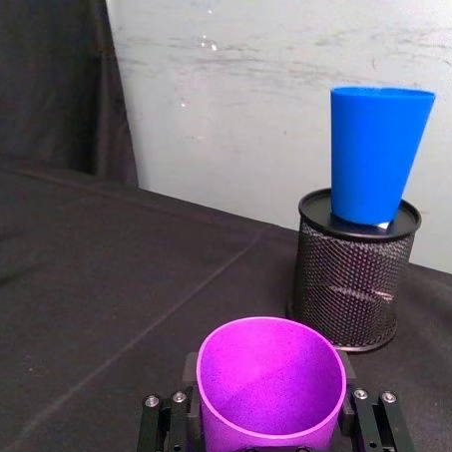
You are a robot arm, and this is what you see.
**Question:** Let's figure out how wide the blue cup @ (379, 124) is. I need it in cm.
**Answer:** 5.0cm

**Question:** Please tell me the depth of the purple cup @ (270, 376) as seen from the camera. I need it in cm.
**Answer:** 16.5cm

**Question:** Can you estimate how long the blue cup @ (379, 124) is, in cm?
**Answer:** 9.1cm

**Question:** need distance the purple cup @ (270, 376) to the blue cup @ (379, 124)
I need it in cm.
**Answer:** 15.3cm

